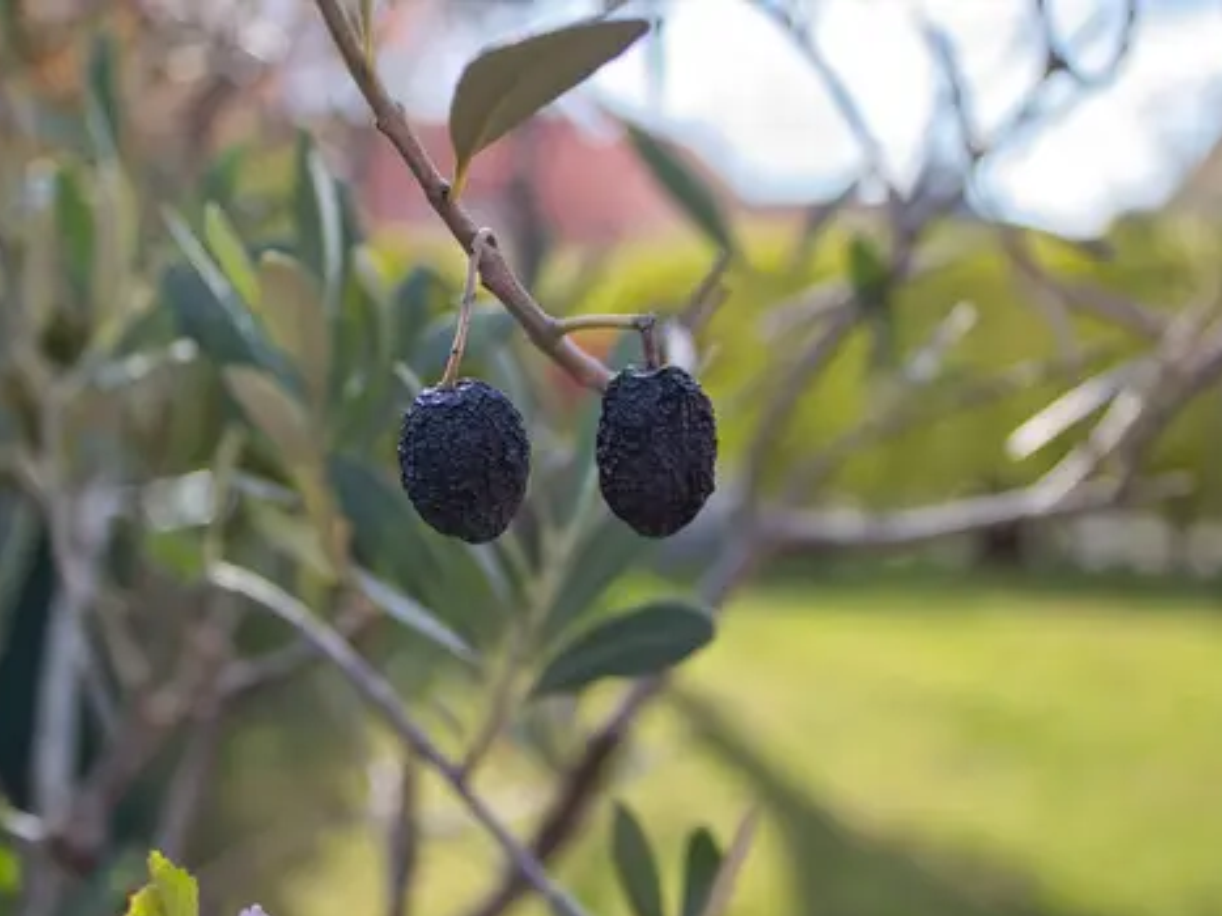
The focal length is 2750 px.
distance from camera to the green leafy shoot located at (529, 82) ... 12 inches.
